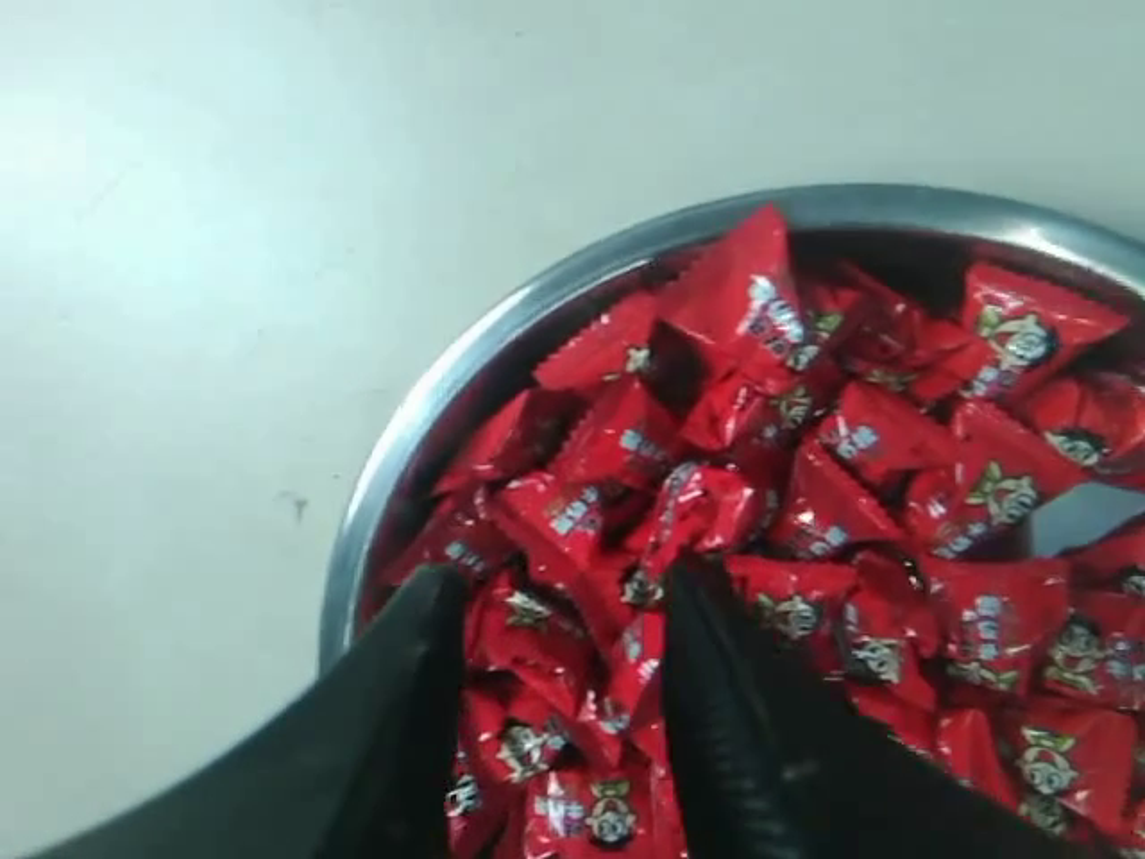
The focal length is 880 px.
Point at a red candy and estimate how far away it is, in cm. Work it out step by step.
Pixel: (1004, 612)
Edge pixels: (994, 564), (994, 689)
Size in the image = 689 - 564 = 125 px
Actual size ~ 2.9 cm
Depth = focal length * actual size / size in the image = 880 * 2.9 / 125 = 20.4 cm
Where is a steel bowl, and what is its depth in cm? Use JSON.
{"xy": [916, 233], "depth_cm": 16.8}
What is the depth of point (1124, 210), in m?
0.19
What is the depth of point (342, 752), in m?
0.07
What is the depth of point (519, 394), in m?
0.20
